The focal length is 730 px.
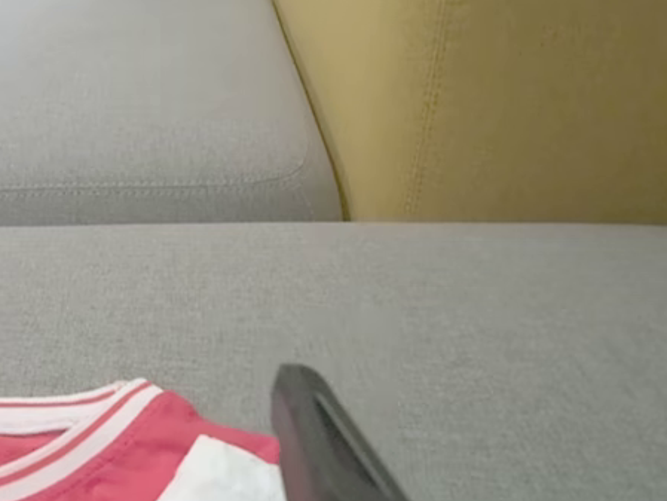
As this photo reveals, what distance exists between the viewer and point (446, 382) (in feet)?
1.076

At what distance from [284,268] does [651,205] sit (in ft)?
1.073

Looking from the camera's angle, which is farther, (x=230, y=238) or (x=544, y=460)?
(x=230, y=238)

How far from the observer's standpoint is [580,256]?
458 millimetres

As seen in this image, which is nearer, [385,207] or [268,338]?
[268,338]

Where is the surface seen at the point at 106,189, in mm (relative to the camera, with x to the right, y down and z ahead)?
(-187, -54, 601)

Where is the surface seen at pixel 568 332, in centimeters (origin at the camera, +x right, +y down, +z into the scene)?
(10.4, 3.9, 37.7)

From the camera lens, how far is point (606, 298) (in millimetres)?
413

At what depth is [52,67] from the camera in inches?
30.33

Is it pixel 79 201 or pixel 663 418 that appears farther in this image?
pixel 79 201

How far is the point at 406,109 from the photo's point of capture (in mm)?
597

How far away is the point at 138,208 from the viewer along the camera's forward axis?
60.7 centimetres

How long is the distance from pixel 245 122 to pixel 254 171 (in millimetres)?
77

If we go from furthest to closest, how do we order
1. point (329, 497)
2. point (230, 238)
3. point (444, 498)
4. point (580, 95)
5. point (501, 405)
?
point (580, 95) → point (230, 238) → point (501, 405) → point (444, 498) → point (329, 497)

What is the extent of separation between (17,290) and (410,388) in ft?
0.663

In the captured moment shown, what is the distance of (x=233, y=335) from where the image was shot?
342mm

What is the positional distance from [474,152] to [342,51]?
0.228 metres

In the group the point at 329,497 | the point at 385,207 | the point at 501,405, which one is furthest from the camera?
the point at 385,207

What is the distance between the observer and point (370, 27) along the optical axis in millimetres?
656

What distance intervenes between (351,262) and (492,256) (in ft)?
0.259

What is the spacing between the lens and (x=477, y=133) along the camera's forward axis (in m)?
0.581

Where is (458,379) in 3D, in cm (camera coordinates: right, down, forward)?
(5.1, 5.5, 33.1)

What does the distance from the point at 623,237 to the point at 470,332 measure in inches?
7.00
